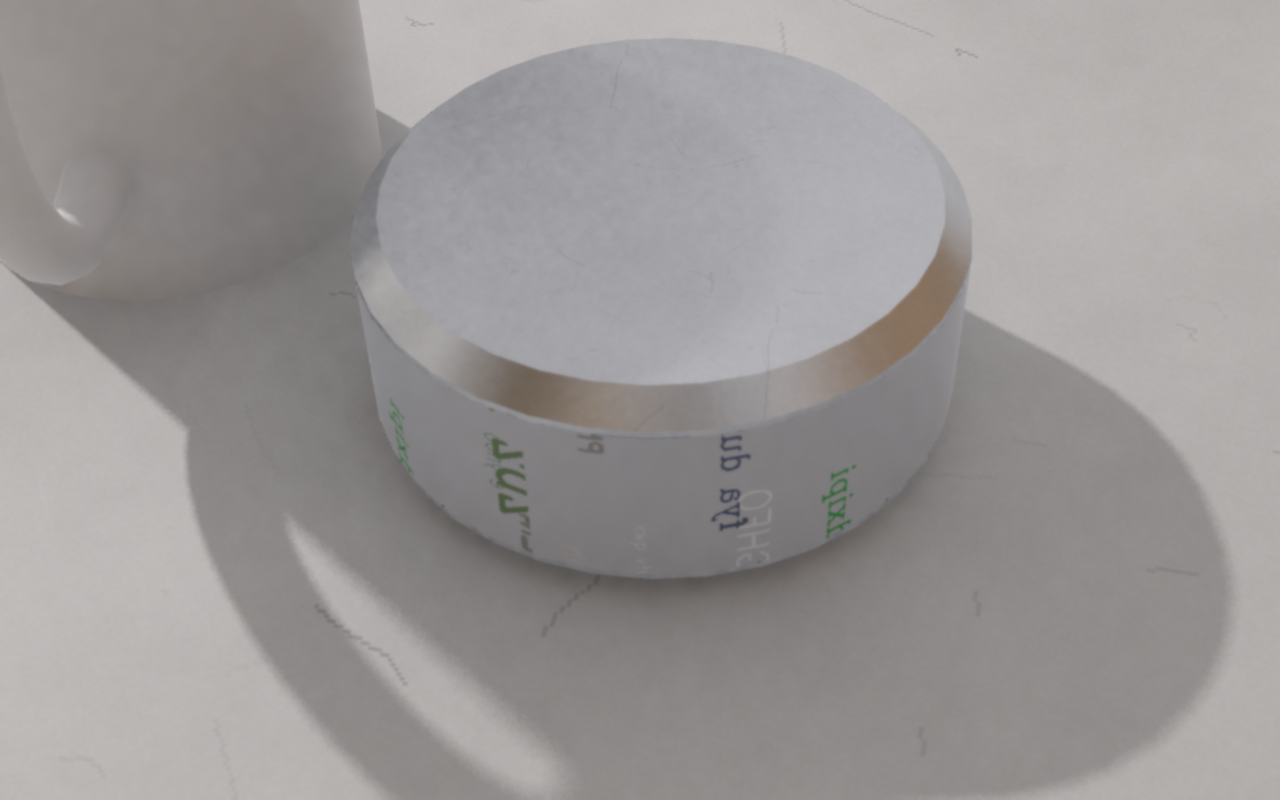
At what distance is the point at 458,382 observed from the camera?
0.694 feet

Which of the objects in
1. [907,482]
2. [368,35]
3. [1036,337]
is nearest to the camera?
[907,482]

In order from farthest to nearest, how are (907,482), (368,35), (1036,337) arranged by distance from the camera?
(368,35) > (1036,337) > (907,482)

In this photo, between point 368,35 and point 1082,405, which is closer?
point 1082,405

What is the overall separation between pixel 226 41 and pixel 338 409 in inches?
2.20

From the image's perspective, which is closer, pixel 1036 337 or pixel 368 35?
pixel 1036 337

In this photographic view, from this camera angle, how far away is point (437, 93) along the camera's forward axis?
12.34 inches

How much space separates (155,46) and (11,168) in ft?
0.125

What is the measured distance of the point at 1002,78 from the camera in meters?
0.313

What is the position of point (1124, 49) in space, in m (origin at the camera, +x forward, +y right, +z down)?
(0.319, 0.090, -0.065)

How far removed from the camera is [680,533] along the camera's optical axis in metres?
0.218

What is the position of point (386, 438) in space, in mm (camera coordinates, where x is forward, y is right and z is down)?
(249, -37, 6)

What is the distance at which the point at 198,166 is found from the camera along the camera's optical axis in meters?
0.258

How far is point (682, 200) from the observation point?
0.758 feet

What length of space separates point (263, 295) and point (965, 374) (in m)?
0.111

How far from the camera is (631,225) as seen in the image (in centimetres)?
22.7

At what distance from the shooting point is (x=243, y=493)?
24.2cm

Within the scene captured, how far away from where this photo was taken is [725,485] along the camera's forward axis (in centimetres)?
21.2

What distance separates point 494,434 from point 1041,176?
0.407ft

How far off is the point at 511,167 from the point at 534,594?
0.059 metres

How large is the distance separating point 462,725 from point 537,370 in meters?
0.045

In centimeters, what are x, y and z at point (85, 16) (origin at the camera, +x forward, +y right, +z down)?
(23.7, -7.7, -5.3)
